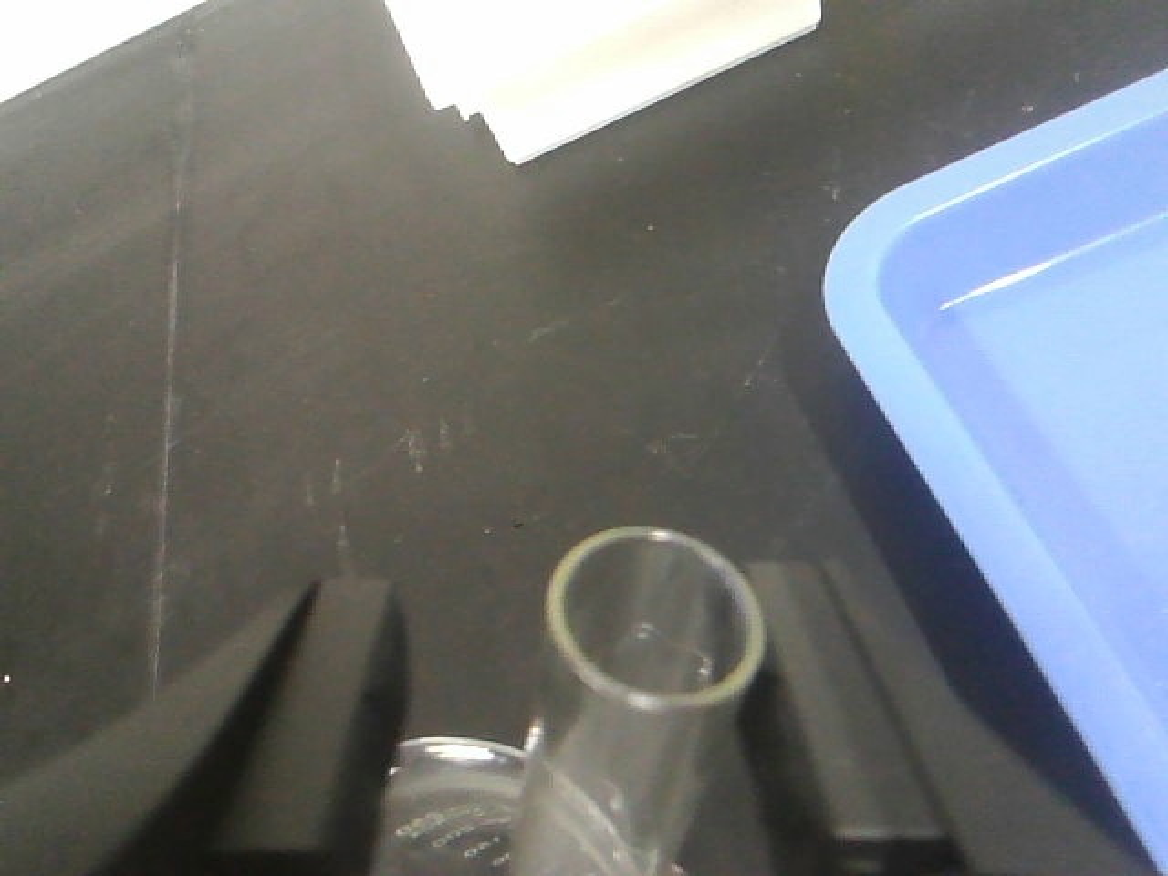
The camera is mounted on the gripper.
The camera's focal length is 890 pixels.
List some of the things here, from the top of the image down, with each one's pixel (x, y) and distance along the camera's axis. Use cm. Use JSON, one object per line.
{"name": "white paper", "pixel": [542, 75], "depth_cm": 30.4}
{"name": "blue plastic tray", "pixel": [1004, 307], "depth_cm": 24.6}

